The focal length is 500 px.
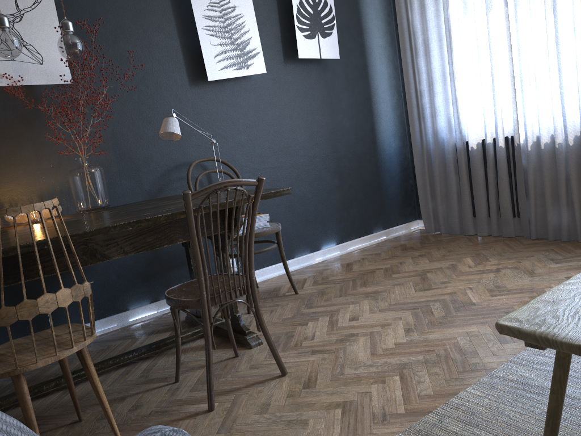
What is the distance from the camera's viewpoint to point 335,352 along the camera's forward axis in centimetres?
217

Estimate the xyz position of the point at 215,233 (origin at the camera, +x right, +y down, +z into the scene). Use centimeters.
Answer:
(-34, 3, 229)

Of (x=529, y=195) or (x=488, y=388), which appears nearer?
(x=488, y=388)

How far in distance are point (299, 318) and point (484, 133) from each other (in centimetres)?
214

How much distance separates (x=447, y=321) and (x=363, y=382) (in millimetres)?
660

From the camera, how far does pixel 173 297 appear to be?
193cm

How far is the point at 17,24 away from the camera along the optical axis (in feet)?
8.50

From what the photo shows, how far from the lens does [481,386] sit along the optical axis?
170cm

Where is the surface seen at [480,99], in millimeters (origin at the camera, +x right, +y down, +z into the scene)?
(1414, -939, 3738)

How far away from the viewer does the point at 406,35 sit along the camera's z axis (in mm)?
4099

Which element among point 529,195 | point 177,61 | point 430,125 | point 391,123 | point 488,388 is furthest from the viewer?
point 391,123

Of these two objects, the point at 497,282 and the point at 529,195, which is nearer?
the point at 497,282

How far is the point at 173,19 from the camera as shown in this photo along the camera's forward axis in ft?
10.5

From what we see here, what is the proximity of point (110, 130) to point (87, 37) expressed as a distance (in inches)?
20.9

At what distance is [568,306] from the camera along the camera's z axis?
877 mm

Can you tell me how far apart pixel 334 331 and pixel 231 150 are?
5.20 feet

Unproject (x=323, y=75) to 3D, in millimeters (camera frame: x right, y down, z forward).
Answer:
(259, -1176, 3924)

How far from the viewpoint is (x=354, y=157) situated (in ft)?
13.6

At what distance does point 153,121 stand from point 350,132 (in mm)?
1673

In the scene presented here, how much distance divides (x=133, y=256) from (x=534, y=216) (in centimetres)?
271

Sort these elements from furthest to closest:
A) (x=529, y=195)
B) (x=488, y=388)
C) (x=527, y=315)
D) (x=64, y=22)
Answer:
1. (x=529, y=195)
2. (x=64, y=22)
3. (x=488, y=388)
4. (x=527, y=315)

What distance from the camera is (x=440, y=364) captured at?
6.29 ft

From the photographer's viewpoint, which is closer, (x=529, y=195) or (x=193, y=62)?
(x=193, y=62)
